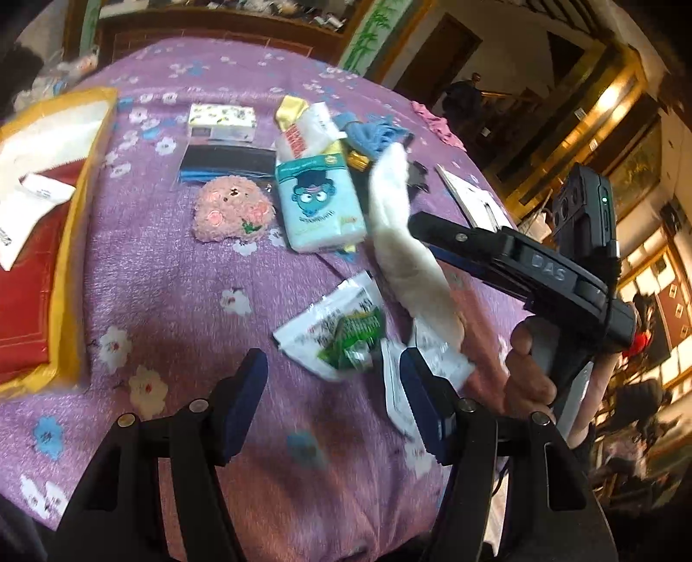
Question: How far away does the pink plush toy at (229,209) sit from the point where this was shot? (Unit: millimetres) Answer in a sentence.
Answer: In camera coordinates, the pink plush toy at (229,209) has a depth of 162 millimetres.

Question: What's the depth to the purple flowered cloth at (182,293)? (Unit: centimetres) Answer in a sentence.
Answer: In this image, the depth of the purple flowered cloth at (182,293) is roughly 14.3 centimetres.

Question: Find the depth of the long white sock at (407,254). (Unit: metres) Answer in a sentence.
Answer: The camera sees the long white sock at (407,254) at a depth of 0.187 metres.

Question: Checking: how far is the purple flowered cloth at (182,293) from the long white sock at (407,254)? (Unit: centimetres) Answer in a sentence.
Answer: The straight-line distance between the purple flowered cloth at (182,293) and the long white sock at (407,254) is 15.3 centimetres.

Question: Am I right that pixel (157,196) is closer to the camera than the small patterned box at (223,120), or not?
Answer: Yep.

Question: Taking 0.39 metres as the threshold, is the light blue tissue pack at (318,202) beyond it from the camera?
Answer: Nope.

